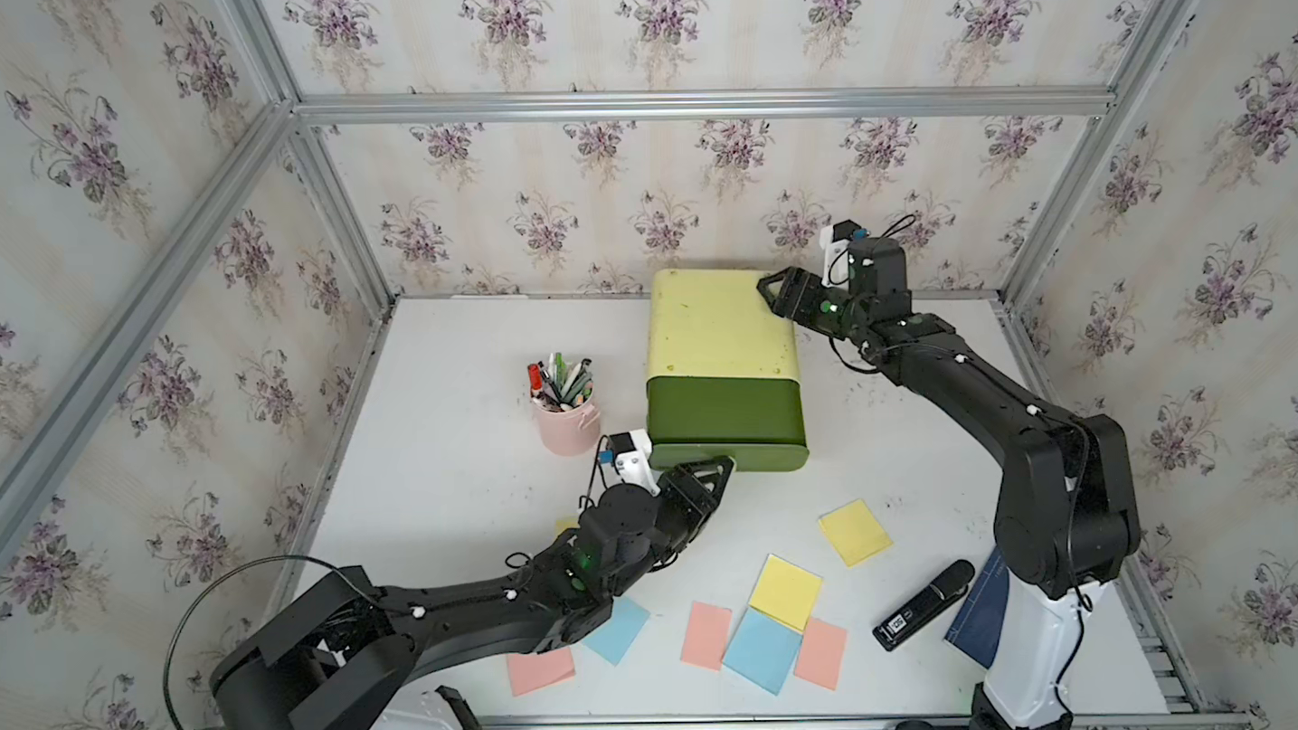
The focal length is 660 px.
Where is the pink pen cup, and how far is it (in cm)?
(573, 431), 96.2 cm
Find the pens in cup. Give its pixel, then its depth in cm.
(554, 383), 98.1 cm
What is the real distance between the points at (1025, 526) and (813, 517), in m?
0.437
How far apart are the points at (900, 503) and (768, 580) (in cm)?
23.5
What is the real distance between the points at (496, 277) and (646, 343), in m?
0.481
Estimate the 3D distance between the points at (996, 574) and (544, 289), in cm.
87.8
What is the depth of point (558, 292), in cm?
125.5
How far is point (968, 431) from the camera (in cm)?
62.4
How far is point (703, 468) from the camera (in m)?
0.764
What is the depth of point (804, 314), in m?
0.846
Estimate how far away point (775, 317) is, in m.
0.871
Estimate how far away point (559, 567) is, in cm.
65.2
